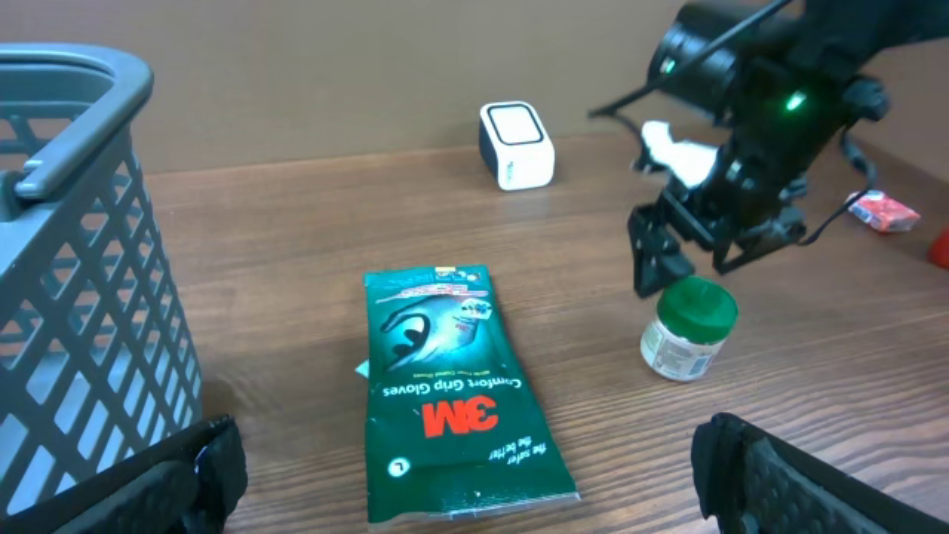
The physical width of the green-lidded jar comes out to 6.1 centimeters.
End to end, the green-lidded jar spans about 10.0 centimeters.
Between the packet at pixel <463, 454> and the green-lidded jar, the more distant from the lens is the green-lidded jar.
